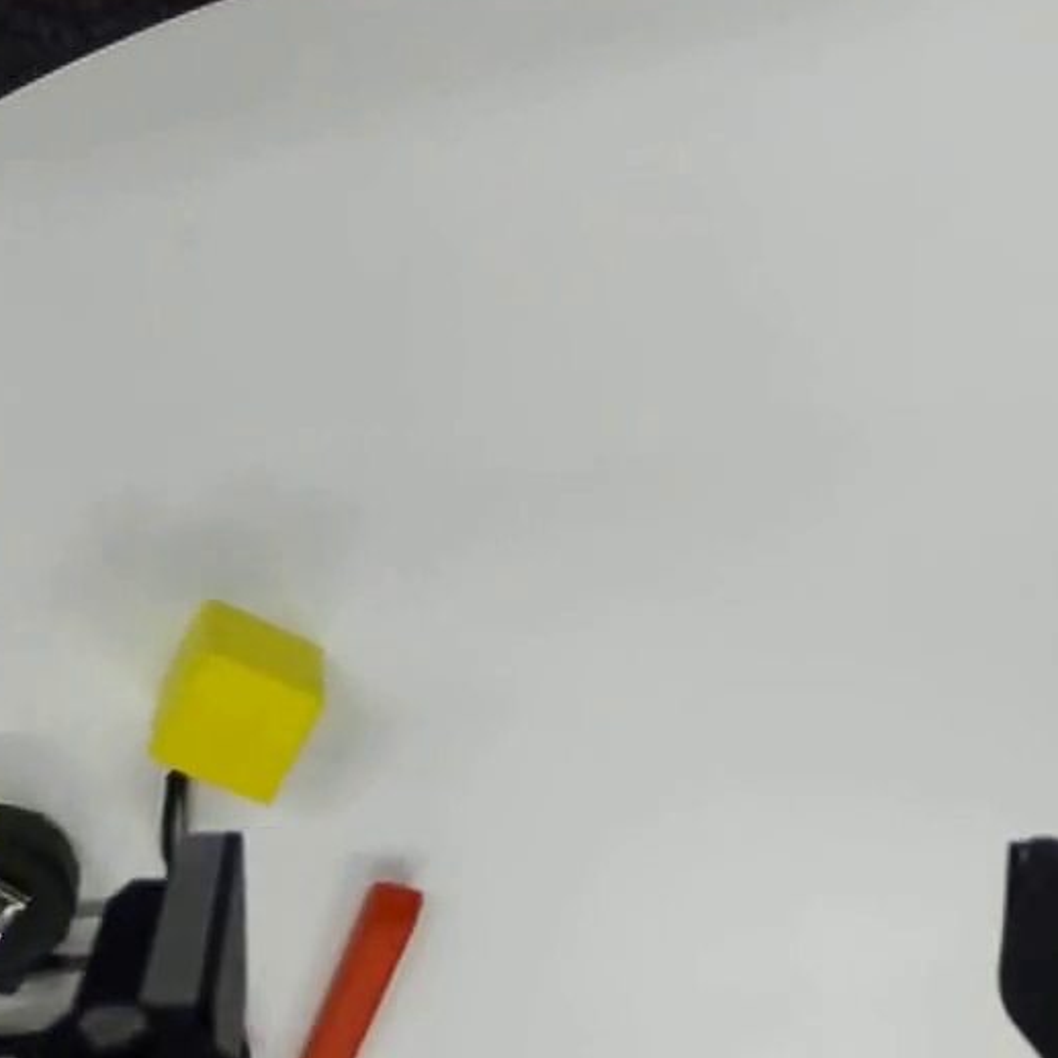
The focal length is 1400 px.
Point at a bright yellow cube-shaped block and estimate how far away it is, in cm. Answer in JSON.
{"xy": [250, 670], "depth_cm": 49.9}
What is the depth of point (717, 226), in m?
0.491
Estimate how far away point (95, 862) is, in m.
0.585
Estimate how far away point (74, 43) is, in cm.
112.1
